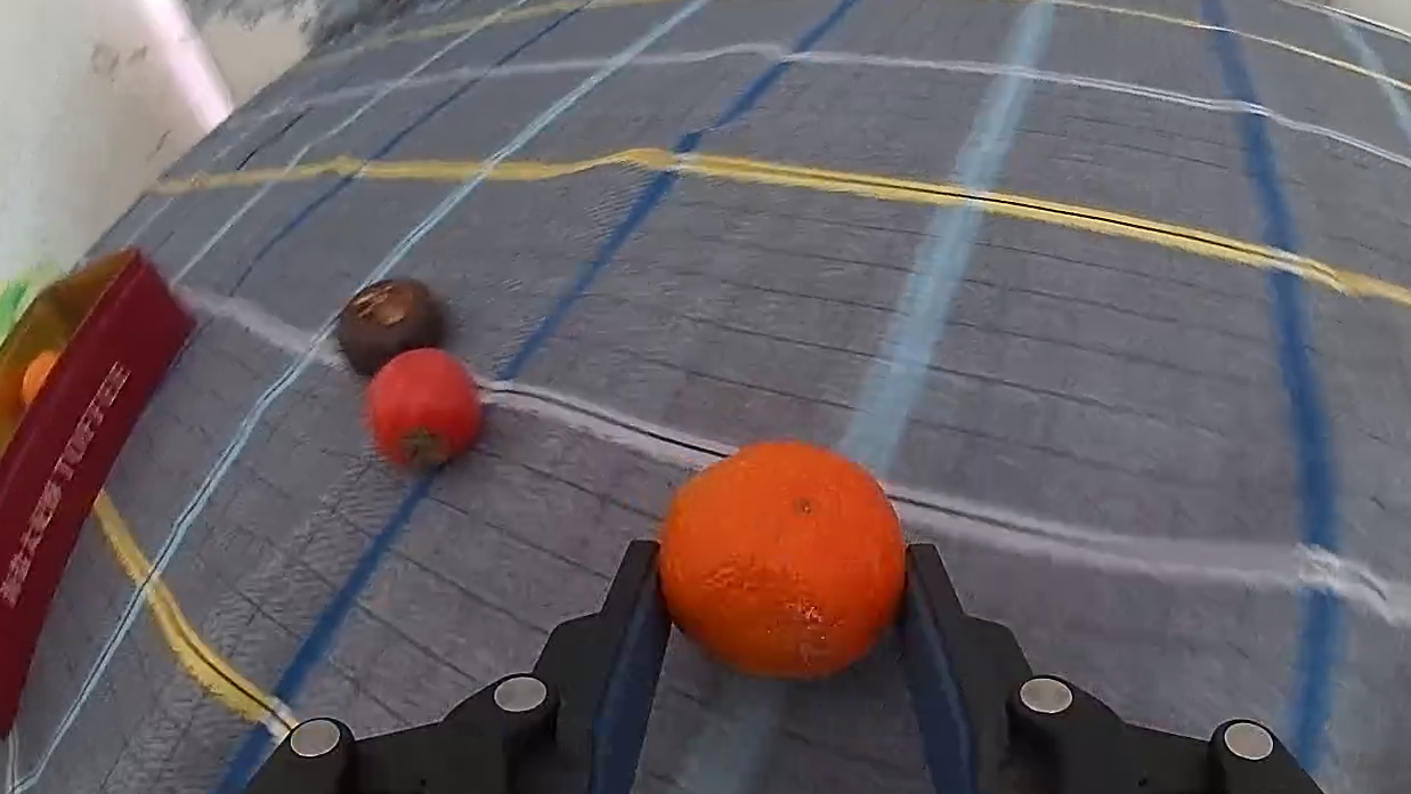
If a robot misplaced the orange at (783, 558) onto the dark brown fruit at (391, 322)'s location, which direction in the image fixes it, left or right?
right

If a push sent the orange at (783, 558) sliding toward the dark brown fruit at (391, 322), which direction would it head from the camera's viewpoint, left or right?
left

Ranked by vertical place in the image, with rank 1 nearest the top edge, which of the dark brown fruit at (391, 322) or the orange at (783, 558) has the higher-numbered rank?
the orange

